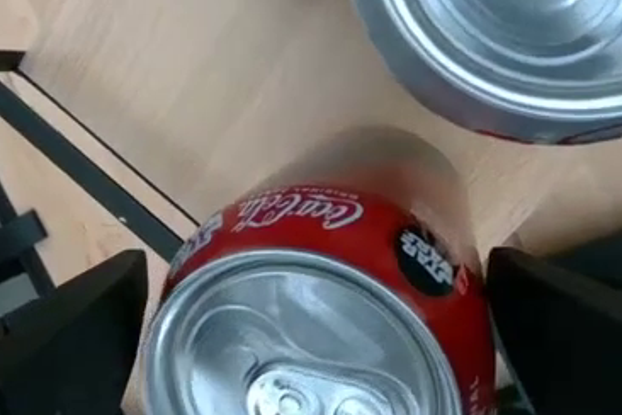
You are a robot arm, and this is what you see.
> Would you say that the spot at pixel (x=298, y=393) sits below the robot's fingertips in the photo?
yes
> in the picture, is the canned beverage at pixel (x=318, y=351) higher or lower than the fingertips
lower
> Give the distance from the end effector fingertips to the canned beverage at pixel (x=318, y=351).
3 cm
